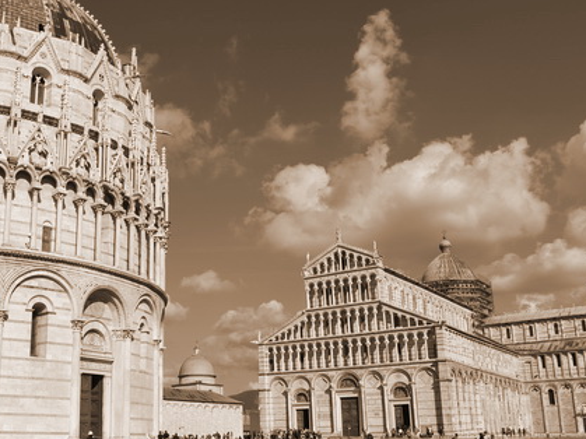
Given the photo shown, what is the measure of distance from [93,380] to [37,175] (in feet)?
34.4

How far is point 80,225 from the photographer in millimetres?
34980

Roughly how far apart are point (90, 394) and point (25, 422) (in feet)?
13.2

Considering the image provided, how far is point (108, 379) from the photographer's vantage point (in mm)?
35141

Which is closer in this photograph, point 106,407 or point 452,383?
point 106,407

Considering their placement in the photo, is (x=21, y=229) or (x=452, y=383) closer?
(x=21, y=229)

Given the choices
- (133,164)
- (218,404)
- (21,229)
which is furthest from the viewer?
(218,404)

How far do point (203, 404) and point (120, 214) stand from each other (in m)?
42.5

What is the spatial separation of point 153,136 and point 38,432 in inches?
771

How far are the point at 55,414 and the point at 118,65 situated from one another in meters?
21.4

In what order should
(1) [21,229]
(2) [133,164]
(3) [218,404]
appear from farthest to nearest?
(3) [218,404]
(2) [133,164]
(1) [21,229]

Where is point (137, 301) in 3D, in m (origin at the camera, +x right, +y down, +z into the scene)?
(-8.26, 4.33, 37.60)

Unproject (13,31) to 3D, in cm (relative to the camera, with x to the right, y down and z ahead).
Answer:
(-1475, -995, 3688)

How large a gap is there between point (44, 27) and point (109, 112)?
19.3 ft

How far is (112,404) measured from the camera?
114 feet

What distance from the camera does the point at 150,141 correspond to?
141 ft

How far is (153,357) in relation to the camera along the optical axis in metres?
38.8

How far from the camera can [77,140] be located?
3607 centimetres

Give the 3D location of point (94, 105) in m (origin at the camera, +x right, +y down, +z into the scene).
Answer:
(-11.00, -6.31, 39.16)

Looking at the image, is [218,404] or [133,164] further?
[218,404]

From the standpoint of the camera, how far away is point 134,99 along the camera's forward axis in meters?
42.5

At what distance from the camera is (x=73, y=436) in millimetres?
31915

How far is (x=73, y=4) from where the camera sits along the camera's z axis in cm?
4500
